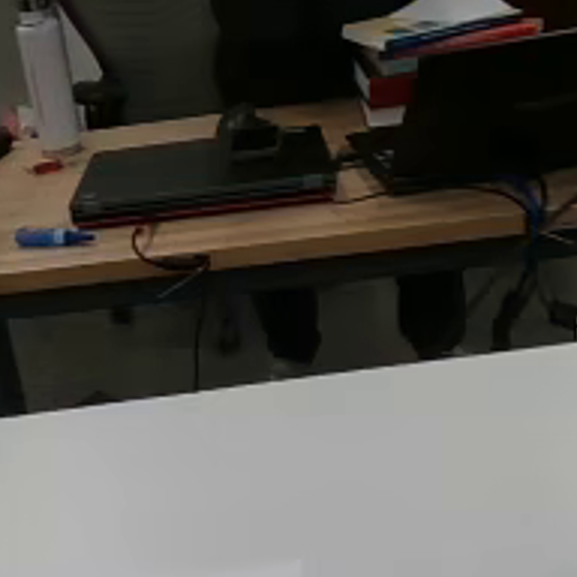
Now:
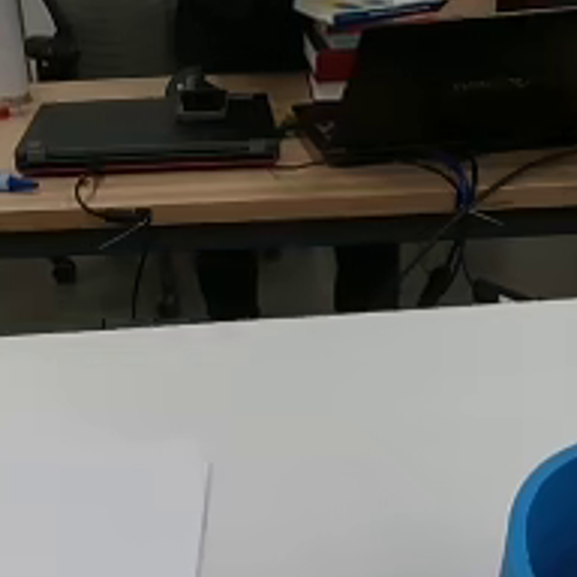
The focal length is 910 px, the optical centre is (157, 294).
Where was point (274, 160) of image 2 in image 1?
[332, 194]
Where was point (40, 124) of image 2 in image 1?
[93, 174]
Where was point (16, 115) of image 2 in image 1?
[69, 166]
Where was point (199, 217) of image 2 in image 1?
[260, 259]
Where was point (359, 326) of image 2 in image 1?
[443, 373]
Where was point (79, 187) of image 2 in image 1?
[136, 237]
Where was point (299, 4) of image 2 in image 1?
[347, 32]
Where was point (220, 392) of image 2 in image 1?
[302, 455]
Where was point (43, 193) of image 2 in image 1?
[100, 245]
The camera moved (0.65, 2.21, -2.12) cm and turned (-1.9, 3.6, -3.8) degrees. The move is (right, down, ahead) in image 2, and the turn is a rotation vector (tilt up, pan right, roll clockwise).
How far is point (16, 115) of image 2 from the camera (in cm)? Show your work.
Same point in image 1: (69, 166)
Lens distortion: small
With the camera's turn undone = (69, 166) rotated by (1.9, -3.6, 3.8) degrees = (20, 126)
Parallax in y = 126 - 115 = 11 px
Pixels from centre = 126 - 294 = -168 px
Depth = (focal length * move down - pixels from centre * move ahead) / parallax = (910 * 2.21 - (-168) * (-2.12)) / 11 = (2011.1 - 356.16) / 11 = 1654.94 / 11 = 150.4 cm
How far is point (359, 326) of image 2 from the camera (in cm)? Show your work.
Same point in image 1: (443, 373)
Lens distortion: small
With the camera's turn undone = (443, 373) rotated by (1.9, -3.6, 3.8) degrees = (376, 358)
Parallax in y = 358 - 326 = 32 px
Pixels from centre = 358 - 294 = 64 px
Depth = (focal length * move down - pixels from centre * move ahead) / parallax = (910 * 2.21 - 64 * (-2.12)) / 32 = (2011.1 - (-135.68)) / 32 = 2146.78 / 32 = 67.1 cm
